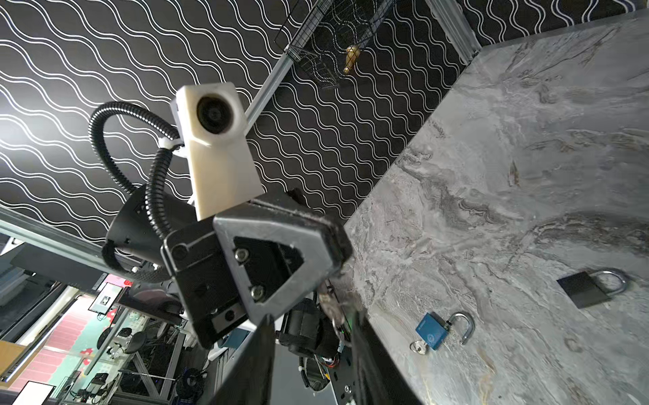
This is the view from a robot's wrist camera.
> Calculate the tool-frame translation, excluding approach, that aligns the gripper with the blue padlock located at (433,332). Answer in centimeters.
Right by 19.0cm, then down by 24.7cm.
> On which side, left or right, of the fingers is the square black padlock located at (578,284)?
Right.
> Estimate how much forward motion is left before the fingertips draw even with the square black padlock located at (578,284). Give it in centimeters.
12.7cm.
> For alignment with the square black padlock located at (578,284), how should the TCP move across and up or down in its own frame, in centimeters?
Right by 30.9cm, then down by 11.6cm.
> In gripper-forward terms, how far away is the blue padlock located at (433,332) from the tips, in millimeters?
162mm.
